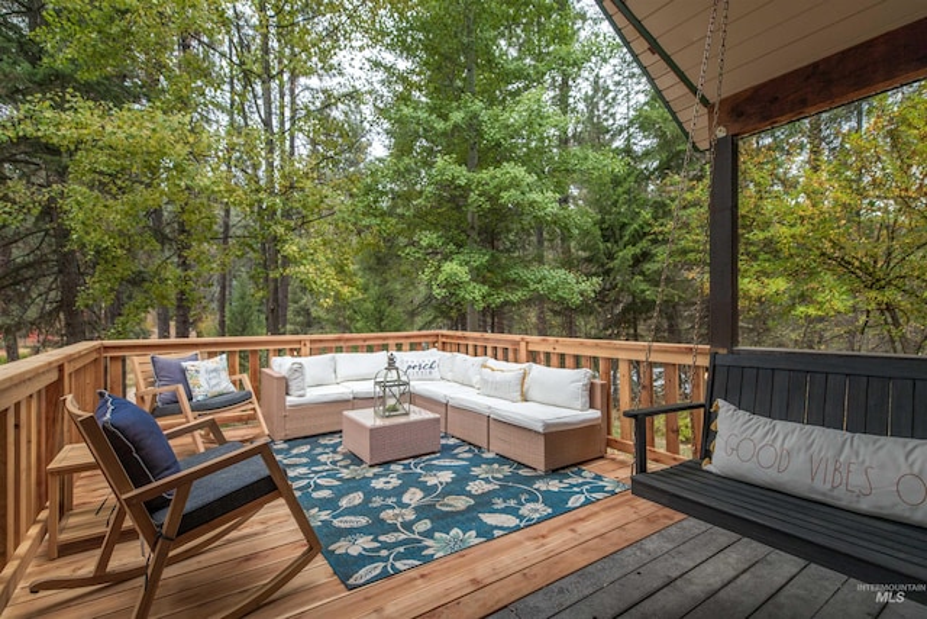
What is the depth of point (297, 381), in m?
4.055
